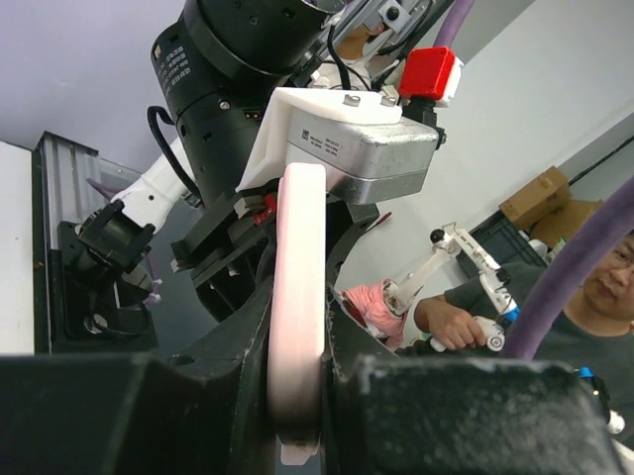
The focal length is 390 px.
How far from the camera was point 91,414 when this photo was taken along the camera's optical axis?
0.103 feet

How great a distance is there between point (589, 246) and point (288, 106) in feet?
0.315

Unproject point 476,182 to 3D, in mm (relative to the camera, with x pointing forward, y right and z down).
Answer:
(2217, 926, -339)

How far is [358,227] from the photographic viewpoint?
187 millimetres

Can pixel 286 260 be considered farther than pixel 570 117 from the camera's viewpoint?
No

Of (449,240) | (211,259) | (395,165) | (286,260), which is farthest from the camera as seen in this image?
(449,240)

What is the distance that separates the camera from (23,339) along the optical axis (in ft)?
1.477

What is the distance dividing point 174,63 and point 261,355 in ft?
0.574

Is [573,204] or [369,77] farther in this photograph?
[573,204]

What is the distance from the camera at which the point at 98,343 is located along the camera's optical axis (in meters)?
0.509

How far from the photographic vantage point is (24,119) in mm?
648

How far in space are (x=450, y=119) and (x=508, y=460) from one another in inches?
103.32

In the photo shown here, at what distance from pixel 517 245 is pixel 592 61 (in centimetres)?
106.3

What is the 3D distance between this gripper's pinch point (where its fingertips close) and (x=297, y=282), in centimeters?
5.7

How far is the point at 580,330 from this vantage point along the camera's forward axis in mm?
878

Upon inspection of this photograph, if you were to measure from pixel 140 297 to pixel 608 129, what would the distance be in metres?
2.254

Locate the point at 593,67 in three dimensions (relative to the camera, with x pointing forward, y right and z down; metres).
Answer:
(2.006, 1.454, -0.908)

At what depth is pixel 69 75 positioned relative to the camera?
627 mm

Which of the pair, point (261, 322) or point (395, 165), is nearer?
point (261, 322)

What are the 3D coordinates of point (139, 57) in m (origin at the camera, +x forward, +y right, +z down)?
(0.652, -0.297, -0.312)

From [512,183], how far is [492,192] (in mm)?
108

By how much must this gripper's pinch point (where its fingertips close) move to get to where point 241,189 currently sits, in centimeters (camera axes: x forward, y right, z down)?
(1.7, -2.6, -3.9)

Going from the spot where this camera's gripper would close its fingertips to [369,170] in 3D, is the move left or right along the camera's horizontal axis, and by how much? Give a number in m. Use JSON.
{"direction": "right", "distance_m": 0.021}

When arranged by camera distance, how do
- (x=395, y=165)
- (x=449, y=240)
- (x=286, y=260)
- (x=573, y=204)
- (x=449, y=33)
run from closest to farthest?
(x=286, y=260) < (x=395, y=165) < (x=449, y=33) < (x=449, y=240) < (x=573, y=204)

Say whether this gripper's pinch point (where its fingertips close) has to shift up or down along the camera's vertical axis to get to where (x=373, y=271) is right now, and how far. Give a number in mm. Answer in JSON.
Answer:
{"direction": "down", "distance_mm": 172}

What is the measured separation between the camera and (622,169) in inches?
77.87

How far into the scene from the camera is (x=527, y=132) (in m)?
2.116
